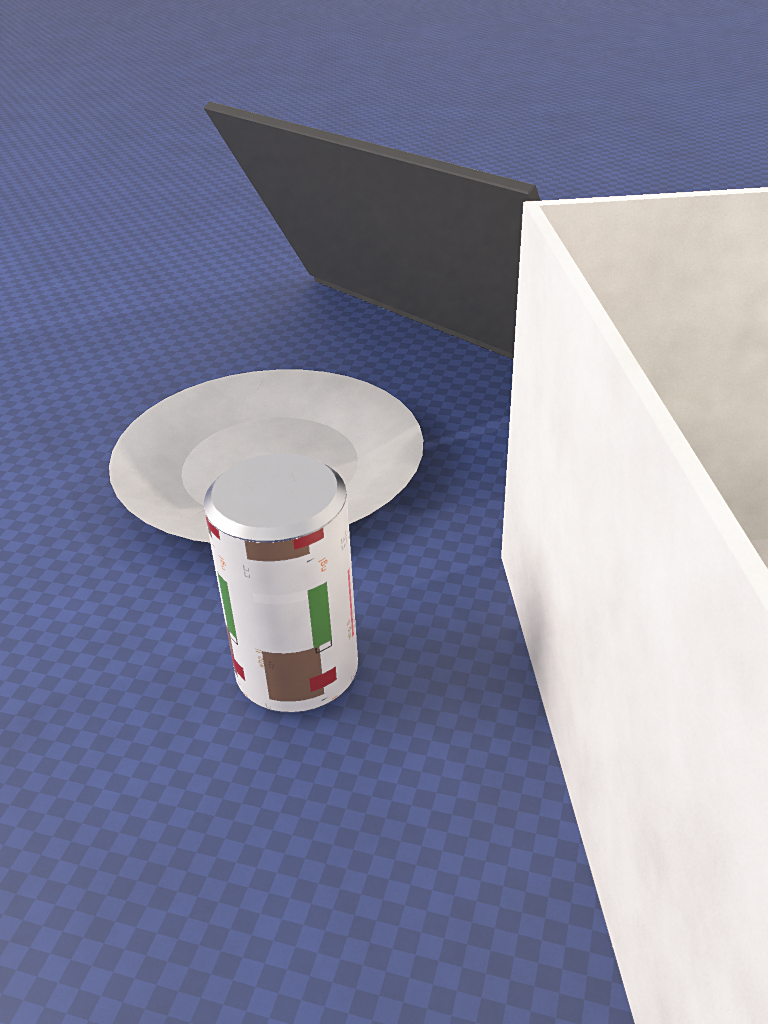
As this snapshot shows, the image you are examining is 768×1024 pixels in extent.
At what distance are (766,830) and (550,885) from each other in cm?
19.4

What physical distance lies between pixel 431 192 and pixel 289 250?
1.211 feet

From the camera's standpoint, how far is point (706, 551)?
0.818 ft

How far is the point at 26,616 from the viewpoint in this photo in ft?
1.777

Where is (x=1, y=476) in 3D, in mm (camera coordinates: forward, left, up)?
(656, 271, 25)

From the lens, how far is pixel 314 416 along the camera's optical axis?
69.7 centimetres

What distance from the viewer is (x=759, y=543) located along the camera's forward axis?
22.41 inches

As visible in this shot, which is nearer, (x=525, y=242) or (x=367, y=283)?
(x=525, y=242)

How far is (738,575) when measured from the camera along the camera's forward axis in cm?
23.0

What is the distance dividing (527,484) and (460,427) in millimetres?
219

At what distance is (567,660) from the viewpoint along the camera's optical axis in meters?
0.418

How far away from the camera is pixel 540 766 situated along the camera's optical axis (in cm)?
44.7

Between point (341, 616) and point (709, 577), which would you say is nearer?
point (709, 577)

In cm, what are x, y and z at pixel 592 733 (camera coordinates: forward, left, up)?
(38.4, -8.6, -9.2)

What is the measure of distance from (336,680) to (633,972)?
0.192 m

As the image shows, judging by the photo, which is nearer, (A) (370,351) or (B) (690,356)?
(B) (690,356)

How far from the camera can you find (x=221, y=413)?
698 millimetres
